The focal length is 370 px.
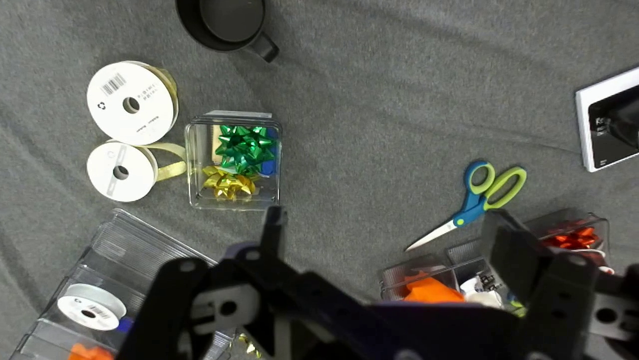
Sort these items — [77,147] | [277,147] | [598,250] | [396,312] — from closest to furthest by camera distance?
[396,312], [277,147], [77,147], [598,250]

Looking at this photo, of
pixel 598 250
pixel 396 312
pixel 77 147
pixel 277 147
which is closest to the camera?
pixel 396 312

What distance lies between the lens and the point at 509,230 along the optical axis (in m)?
0.14

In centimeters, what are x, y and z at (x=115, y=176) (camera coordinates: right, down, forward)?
(-26.7, -0.7, 48.2)

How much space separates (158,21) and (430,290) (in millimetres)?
497

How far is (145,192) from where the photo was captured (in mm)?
491

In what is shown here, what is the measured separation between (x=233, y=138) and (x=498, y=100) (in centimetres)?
35.3

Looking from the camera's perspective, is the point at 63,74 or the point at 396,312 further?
the point at 63,74

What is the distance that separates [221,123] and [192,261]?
0.32m

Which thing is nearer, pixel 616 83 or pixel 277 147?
pixel 277 147

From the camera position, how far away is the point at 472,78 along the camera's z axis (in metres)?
0.48

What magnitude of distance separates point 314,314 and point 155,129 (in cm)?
43.7

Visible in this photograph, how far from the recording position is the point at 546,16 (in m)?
0.46

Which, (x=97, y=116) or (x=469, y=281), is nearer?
(x=97, y=116)

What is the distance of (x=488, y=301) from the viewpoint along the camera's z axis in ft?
1.83

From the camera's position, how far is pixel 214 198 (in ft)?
1.38

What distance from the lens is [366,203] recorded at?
0.54 metres

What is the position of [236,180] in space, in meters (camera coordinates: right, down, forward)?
(-0.096, -0.002, 0.423)

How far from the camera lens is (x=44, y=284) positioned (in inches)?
21.95

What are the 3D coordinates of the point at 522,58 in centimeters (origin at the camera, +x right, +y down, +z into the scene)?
(26.4, -16.0, 47.5)

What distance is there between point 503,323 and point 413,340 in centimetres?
3.0

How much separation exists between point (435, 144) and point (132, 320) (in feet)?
1.66

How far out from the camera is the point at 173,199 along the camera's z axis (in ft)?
1.70
